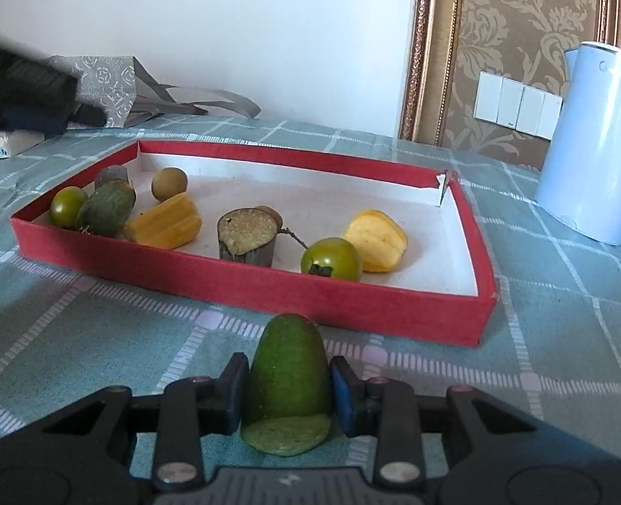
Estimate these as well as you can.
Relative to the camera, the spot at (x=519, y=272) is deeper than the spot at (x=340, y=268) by 70 mm.
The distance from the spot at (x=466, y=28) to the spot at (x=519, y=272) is 506 mm.
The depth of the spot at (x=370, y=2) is 628 mm.
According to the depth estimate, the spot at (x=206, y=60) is 739 mm from the camera.
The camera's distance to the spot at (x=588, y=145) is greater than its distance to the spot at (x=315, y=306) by 157 mm.
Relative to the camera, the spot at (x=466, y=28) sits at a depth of 548 mm.
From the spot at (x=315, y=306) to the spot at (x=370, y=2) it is 690 mm.
